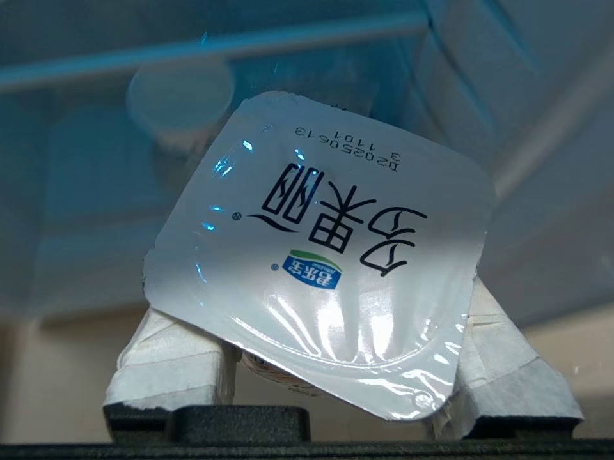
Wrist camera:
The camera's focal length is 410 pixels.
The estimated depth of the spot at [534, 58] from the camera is 6.2 inches.
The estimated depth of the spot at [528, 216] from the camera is 7.3 inches.
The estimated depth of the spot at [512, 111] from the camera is 7.0 inches.
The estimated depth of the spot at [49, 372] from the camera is 13.7 inches.
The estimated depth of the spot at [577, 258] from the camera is 6.6 inches.
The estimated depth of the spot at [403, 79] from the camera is 10.3 inches.
